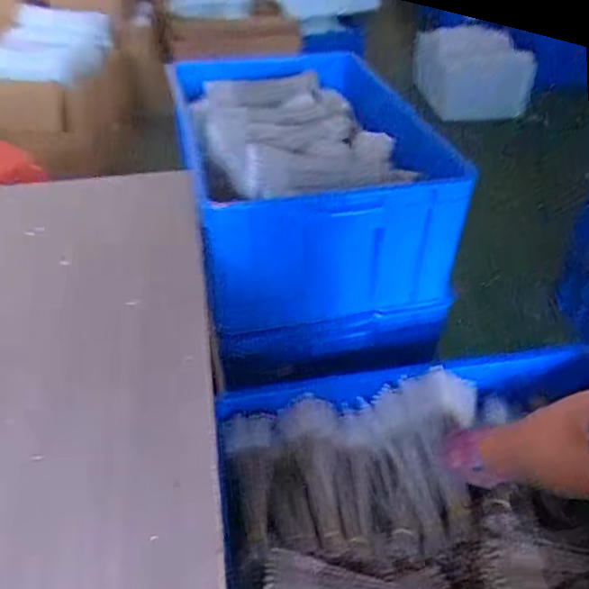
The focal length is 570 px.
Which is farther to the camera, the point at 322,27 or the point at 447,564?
the point at 322,27

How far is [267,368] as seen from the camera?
926mm

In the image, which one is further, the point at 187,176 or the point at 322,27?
the point at 322,27

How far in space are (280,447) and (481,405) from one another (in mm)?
290

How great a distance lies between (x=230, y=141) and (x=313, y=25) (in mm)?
886

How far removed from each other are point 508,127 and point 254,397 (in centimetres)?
169.0

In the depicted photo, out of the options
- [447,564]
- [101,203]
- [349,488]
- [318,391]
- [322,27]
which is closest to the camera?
[447,564]

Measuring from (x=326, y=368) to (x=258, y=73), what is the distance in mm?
558

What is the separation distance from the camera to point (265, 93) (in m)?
1.005

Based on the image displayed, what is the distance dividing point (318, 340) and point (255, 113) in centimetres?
39.5

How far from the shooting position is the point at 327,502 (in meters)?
0.722

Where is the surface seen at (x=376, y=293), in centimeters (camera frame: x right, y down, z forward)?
(12.8, -0.2, 88.8)

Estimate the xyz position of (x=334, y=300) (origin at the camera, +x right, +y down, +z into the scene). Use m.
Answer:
(0.062, 0.009, 0.878)

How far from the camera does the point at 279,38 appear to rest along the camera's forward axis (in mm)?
1549

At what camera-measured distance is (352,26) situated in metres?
1.745

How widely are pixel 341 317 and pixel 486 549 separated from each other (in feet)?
1.272

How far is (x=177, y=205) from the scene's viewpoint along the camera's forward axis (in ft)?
3.283

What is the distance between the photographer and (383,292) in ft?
2.923

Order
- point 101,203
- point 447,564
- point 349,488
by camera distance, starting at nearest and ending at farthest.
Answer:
1. point 447,564
2. point 349,488
3. point 101,203

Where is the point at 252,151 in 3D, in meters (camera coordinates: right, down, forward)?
(-0.065, -0.222, 0.880)

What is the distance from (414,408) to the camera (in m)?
0.808

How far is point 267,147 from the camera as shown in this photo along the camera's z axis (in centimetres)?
89.2

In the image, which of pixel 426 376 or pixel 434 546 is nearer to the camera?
pixel 434 546
